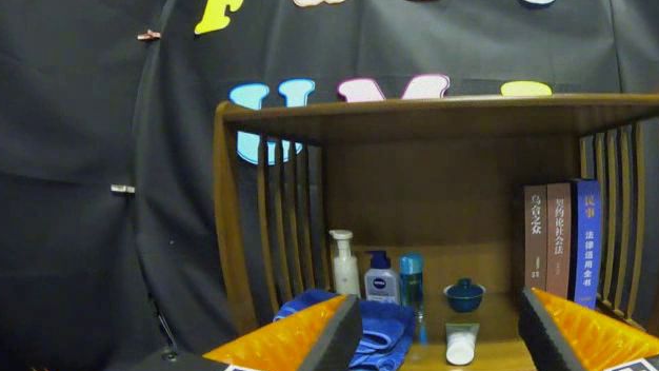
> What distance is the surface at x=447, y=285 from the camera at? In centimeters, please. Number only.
66.1
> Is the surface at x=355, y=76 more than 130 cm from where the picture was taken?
nope
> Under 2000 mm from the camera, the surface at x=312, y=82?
yep
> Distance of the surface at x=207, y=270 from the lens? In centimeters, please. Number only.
125.8
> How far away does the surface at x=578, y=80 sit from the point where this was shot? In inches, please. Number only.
32.8
